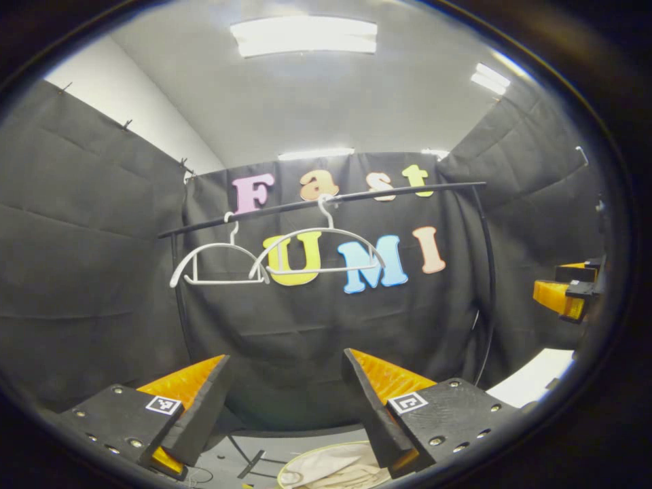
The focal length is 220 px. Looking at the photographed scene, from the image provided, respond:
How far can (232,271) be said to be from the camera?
1.12m

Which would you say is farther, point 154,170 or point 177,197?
point 177,197

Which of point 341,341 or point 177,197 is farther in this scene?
point 177,197

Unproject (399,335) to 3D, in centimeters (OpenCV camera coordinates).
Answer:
(39.2, 50.6, 96.9)

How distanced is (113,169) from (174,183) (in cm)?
56.6

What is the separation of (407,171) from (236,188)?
115.7 centimetres

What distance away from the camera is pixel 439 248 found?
1.10m

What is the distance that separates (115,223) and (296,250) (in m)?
0.97

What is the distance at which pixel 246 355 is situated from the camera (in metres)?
0.97

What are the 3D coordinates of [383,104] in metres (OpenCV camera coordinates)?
(0.799, -1.890, 2.047)

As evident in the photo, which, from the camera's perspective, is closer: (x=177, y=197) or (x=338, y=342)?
(x=338, y=342)

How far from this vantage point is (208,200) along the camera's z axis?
1260mm

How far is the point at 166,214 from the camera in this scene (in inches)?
41.11

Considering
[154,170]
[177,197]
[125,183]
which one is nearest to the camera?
[125,183]

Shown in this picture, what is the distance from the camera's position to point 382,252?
1145 millimetres

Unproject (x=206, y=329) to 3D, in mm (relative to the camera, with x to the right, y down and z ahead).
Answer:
(-669, 571, 1030)

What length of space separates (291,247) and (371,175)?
742mm

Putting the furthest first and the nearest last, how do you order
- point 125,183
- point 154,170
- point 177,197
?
point 177,197, point 154,170, point 125,183

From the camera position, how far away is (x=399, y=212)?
1.22m

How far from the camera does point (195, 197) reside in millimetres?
1270

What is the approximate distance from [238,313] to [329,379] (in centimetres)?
63.9

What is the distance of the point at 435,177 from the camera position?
1256 mm

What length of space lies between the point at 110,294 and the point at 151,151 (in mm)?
1075
